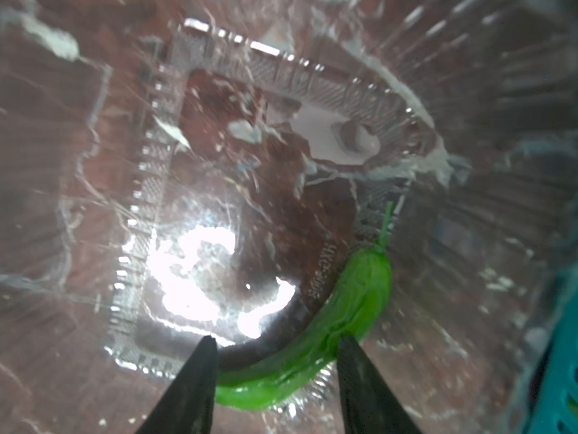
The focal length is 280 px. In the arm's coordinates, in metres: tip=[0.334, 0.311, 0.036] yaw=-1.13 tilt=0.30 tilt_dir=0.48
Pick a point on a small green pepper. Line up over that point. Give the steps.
Small green pepper: pixel (255, 386)
Going straight down, the gripper lands at: (277, 311)
Gap right in the picture ≈ -0.008 m
Gap up in the picture ≈ -0.023 m
Picture right, in the arm's axes = (cos(yaw), sin(yaw)) = (cos(-1.13), sin(-1.13)) = (0.427, -0.904)
Picture up, in the arm's axes = (-sin(yaw), cos(yaw)) = (0.904, 0.427)
Move = gap right · picture right + gap up · picture up = -0.008 · (0.427, -0.904) + (-0.023) · (0.904, 0.427) = (-0.024, -0.003) m
Goal = tip + move = (0.334, 0.311) + (-0.024, -0.003) = (0.310, 0.308) m
Distance to move = √((-0.024)² + (-0.003)²) = 0.024 m
Lined up already (within 0.02 m)? 0.024 ≥ 0.02, so no
